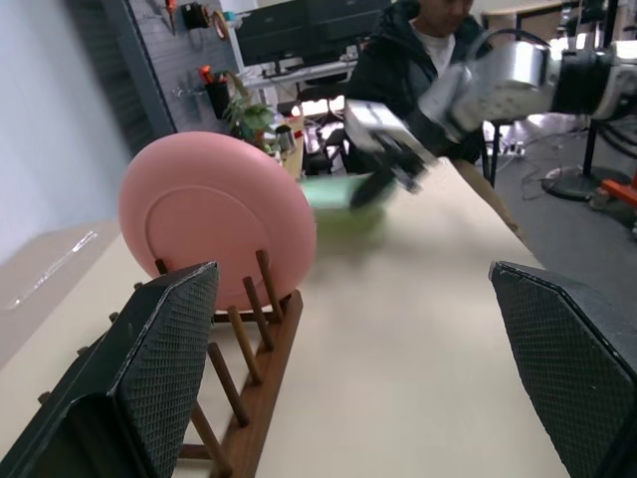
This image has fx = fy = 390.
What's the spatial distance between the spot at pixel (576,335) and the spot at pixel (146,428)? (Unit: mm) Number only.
75
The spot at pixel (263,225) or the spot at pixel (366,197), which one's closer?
spot at pixel (263,225)
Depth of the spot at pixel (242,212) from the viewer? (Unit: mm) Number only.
323
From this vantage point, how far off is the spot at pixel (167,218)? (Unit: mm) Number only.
336
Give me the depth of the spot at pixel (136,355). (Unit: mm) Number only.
62
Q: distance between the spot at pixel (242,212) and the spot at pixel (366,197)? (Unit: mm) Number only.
182
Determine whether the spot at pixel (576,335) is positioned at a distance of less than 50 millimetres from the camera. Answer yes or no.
No.
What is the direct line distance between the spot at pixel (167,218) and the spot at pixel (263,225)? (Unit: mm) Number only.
84
